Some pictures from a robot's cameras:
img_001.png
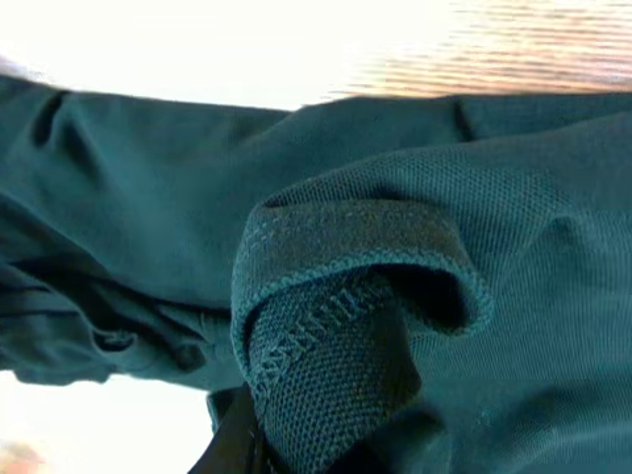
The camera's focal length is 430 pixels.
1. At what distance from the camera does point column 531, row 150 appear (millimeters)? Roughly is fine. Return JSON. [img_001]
{"result_mm": 132}
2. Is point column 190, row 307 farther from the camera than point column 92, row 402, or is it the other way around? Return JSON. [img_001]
{"result": "point column 92, row 402"}
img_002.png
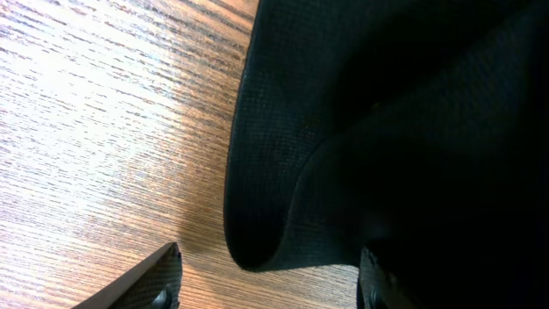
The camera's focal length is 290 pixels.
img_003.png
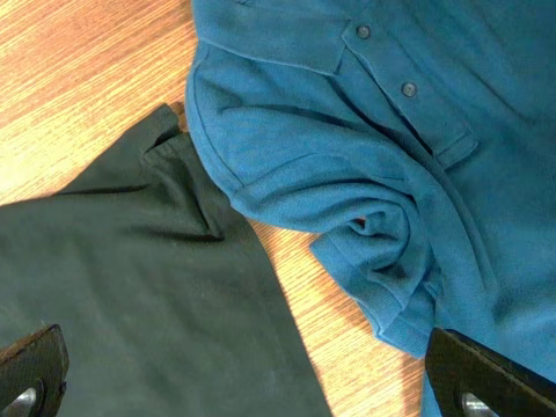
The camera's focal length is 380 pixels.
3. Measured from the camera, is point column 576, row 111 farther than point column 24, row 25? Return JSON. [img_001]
{"result": false}
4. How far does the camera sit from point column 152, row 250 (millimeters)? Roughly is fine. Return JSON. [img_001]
{"result_mm": 197}
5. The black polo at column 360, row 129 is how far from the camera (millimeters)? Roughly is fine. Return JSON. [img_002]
{"result_mm": 76}
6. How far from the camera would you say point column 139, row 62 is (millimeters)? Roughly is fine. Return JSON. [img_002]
{"result_mm": 65}
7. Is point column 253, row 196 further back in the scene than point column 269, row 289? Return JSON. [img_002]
{"result": false}
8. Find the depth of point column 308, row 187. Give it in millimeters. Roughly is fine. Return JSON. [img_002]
{"result_mm": 85}
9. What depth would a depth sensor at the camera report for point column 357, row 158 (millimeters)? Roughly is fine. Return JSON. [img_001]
{"result_mm": 163}
